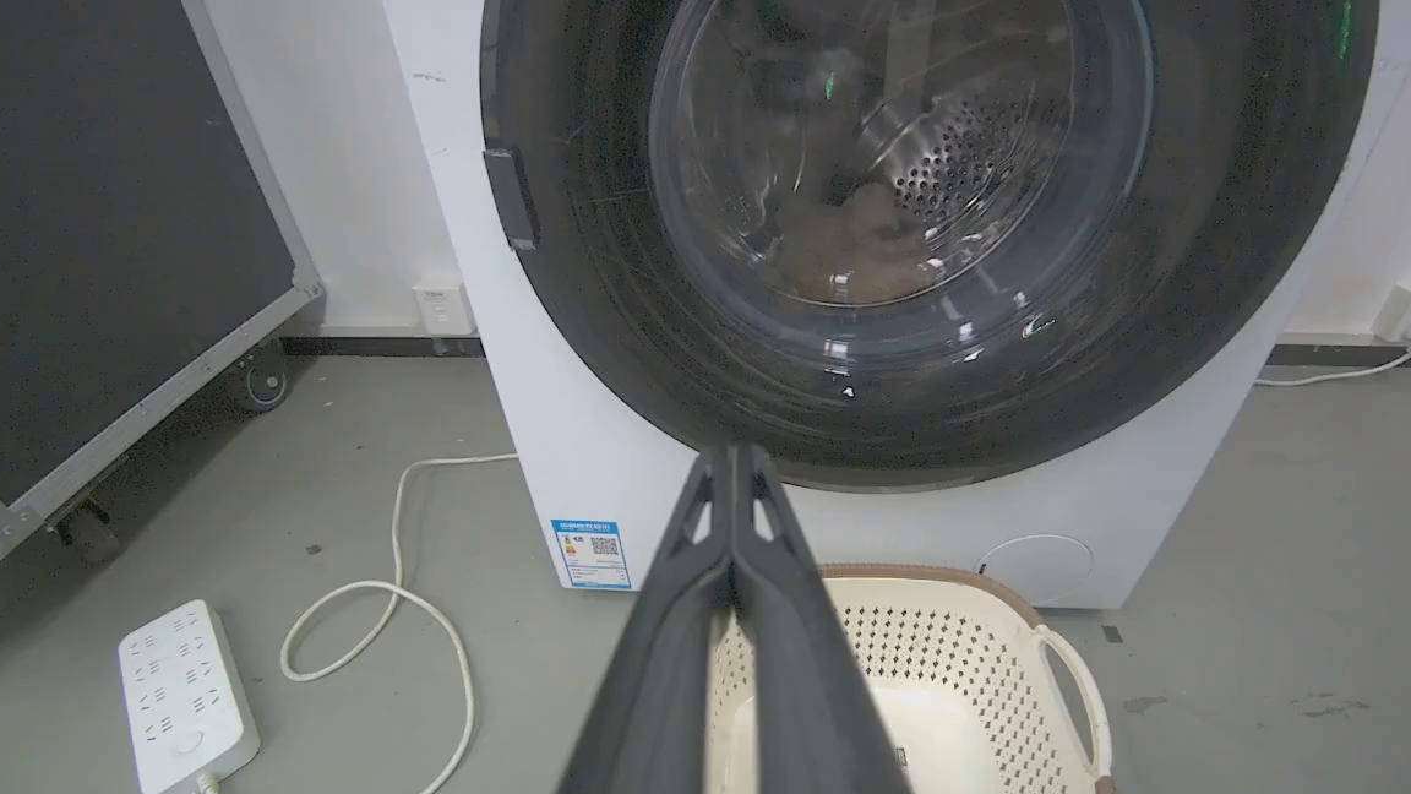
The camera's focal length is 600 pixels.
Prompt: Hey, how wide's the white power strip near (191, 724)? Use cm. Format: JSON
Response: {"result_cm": 10.9}

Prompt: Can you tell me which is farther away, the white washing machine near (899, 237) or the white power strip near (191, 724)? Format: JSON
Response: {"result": "white power strip"}

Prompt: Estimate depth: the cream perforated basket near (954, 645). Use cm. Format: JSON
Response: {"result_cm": 56.4}

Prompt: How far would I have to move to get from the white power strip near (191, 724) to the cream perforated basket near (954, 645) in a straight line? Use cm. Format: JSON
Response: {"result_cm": 74.9}

